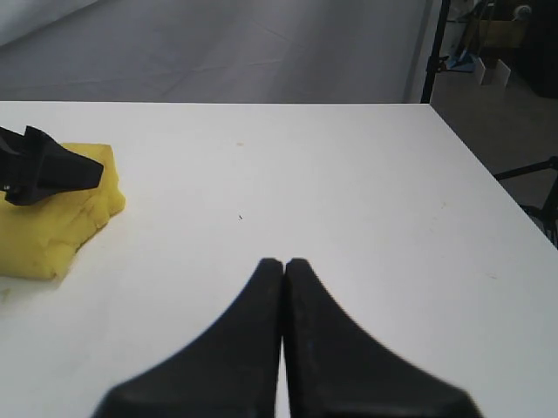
Camera distance of the sponge @ (x=52, y=228) in cm? No need to be exact. Return JSON.
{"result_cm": 34}
What distance separates the spot at (x=516, y=364) from the camera in cm? No need to be exact. Return JSON.
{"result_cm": 30}
Which one is farther, camera-wise: the spot at (x=303, y=352) or the spot at (x=406, y=33)? Return JSON.
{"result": "spot at (x=406, y=33)"}
Which of the spot at (x=502, y=124) or the spot at (x=521, y=224) is the shorter distance from the camera? Return JSON.
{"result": "spot at (x=521, y=224)"}
Estimate how far from the lens the spot at (x=301, y=323) is. (Unit: cm) No need to be exact. Return JSON.
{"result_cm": 8}
Estimate depth: the spot at (x=296, y=305). (Unit: cm) No need to be exact. Return JSON.
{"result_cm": 9}
